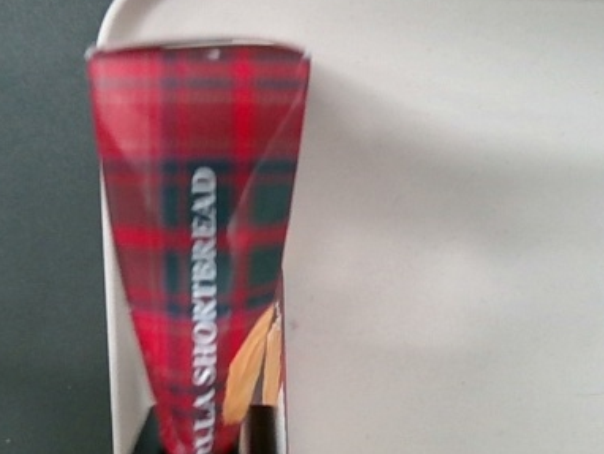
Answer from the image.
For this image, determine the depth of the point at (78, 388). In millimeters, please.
233
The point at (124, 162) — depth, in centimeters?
10.5
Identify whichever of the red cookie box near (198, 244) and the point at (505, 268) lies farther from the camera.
point at (505, 268)
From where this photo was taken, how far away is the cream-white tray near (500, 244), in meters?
0.239
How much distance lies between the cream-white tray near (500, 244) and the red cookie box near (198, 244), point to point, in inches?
6.4
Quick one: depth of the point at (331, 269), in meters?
0.231
